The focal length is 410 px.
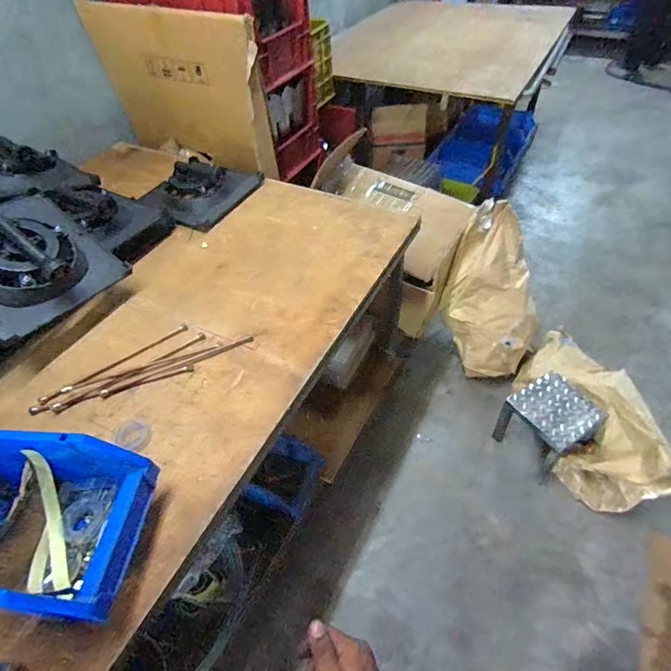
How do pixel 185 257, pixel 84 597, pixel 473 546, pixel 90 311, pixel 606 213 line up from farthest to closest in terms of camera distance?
pixel 606 213, pixel 473 546, pixel 185 257, pixel 90 311, pixel 84 597

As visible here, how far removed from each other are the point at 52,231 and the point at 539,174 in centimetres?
255.5

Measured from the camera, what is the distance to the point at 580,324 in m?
1.807

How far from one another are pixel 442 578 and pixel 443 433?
1.529 feet

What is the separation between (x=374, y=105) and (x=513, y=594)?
213.3cm

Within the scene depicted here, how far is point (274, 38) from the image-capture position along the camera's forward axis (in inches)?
49.22

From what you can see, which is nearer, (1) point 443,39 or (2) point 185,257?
(2) point 185,257

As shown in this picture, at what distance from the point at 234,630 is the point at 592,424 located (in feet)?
3.869

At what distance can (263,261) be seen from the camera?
102.6 centimetres

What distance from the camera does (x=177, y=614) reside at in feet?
3.017

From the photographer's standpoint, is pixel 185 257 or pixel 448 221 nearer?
pixel 185 257

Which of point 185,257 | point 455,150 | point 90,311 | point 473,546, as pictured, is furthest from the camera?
point 455,150

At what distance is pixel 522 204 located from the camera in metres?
2.363

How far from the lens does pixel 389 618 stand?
1238mm

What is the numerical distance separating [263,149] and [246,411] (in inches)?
33.21

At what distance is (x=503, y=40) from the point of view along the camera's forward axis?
2.000 meters

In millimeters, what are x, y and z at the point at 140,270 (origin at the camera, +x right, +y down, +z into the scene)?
(-458, -152, 960)

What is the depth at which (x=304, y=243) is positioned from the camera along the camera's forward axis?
1.058 meters

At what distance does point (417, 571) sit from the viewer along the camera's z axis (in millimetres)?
1304

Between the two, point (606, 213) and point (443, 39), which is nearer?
point (443, 39)

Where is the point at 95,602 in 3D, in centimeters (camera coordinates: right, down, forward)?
(-29.8, 33.3, 50.9)

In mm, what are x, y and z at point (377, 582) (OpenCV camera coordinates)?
(131, 777, 1285)

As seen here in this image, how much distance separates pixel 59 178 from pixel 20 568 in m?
0.898
